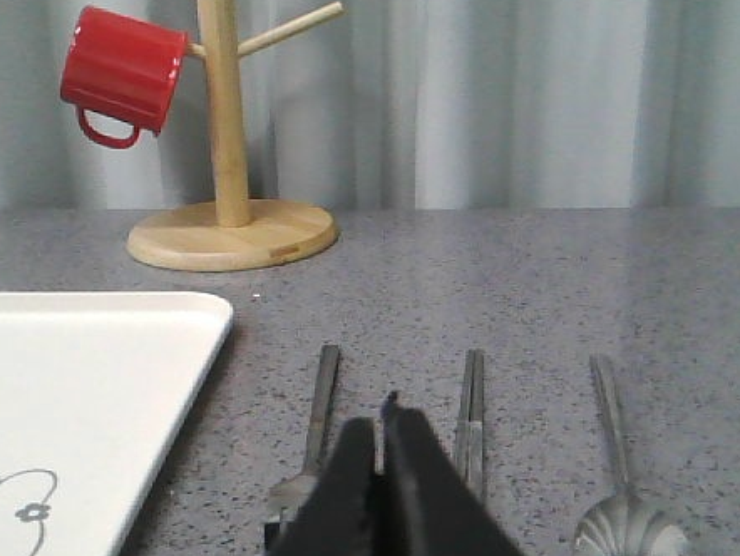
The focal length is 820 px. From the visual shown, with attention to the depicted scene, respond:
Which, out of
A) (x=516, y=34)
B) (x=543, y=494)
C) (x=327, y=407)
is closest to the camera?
(x=543, y=494)

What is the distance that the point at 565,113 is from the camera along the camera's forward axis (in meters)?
0.651

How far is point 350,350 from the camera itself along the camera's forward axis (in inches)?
16.65

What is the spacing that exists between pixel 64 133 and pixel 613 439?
54.4cm

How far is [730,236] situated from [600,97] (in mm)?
144

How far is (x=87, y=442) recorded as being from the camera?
1.118ft

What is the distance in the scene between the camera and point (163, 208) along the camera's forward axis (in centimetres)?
69.7

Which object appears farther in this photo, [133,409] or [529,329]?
[529,329]

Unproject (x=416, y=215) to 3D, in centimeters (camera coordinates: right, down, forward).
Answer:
(3.7, -5.1, 66.2)

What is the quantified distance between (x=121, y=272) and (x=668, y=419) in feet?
1.154

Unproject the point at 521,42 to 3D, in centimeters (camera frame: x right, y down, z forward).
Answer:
(11.8, -18.4, 63.9)

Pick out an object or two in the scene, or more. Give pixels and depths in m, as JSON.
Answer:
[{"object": "fork", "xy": [322, 396], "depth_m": 0.375}, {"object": "spoon", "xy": [630, 555], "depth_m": 0.263}, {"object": "tray", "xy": [7, 404], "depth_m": 0.374}]

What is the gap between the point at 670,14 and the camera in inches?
24.27

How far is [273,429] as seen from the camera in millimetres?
351

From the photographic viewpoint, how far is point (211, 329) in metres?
0.440

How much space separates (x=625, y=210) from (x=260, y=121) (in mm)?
304

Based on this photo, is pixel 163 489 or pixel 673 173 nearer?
pixel 163 489

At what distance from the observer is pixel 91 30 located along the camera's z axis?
511 millimetres
